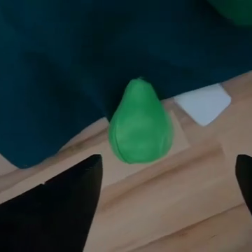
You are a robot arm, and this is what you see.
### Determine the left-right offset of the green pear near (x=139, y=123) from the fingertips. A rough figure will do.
left by 18 mm

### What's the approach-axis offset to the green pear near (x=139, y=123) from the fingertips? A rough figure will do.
51 mm

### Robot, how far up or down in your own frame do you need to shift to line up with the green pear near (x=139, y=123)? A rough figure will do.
up by 5 mm

